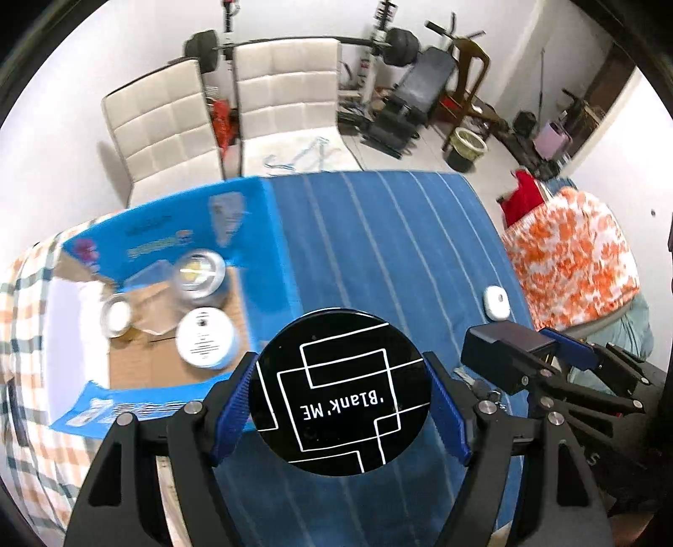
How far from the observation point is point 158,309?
28.8cm

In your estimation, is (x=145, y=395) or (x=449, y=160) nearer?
(x=145, y=395)

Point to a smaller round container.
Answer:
(115, 316)

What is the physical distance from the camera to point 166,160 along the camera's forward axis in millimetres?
752

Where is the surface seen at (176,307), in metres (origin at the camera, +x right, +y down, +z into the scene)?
(-0.213, 0.029, 0.293)

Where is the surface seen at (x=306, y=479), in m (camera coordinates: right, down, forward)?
(-0.036, 0.224, 0.236)

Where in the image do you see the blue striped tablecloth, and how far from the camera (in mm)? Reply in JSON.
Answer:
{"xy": [378, 235], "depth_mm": 376}

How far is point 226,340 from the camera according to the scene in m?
0.248

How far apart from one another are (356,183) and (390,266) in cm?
16.2

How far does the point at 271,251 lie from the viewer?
0.783 ft

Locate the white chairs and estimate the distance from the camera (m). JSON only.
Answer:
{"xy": [286, 97], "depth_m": 0.762}

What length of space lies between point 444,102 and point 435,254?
1852 mm

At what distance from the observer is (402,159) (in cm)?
152.8

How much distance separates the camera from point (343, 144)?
88.4 cm

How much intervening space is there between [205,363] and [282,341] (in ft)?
0.660

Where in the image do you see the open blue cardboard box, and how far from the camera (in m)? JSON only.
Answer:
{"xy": [269, 235], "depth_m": 0.242}

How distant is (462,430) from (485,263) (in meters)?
0.397

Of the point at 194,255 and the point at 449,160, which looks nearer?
the point at 194,255

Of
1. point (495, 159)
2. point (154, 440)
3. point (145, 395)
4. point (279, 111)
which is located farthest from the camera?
point (495, 159)

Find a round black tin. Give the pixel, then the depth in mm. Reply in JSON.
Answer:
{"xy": [340, 391], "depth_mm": 86}

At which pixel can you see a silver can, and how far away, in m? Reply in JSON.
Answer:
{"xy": [197, 274], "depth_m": 0.256}

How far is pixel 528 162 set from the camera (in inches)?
68.36

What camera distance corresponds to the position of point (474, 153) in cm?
135.8
